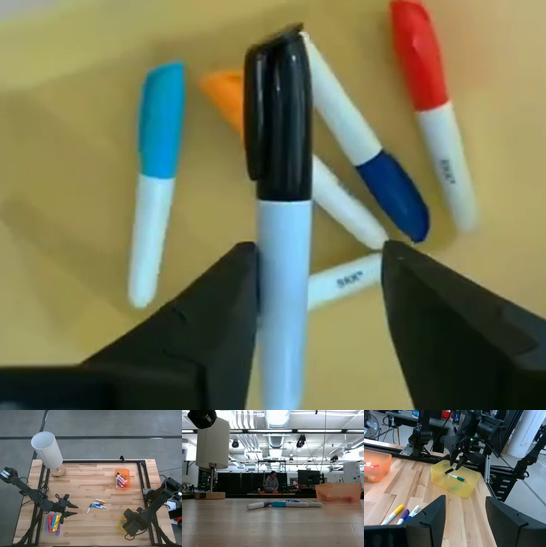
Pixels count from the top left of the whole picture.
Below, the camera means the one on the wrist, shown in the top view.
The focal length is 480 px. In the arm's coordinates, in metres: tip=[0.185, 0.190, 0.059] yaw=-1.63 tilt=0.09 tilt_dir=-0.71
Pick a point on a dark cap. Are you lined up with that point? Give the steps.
Dark cap: at (284, 131)
Going straight down, the gripper lands at: (303, 192)
Gap right in the image ≈ -0.011 m
Gap up in the image ≈ 0.032 m
Image right, in the arm's axes = (cos(yaw), sin(yaw)) = (cos(-1.63), sin(-1.63)) = (-0.059, -0.998)
Image up, in the arm's axes = (-sin(yaw), cos(yaw)) = (0.998, -0.059)
Move = gap right × image right + gap up × image up = -0.011 × (-0.059, -0.998) + 0.032 × (0.998, -0.059) = (0.033, 0.009) m
New position = tip + move = (0.185, 0.190) + (0.033, 0.009) = (0.218, 0.199) m
Distance to move = √(0.033² + 0.009²) = 0.034 m
Lined up (within 0.02 m)? 0.034 ≥ 0.02, so no
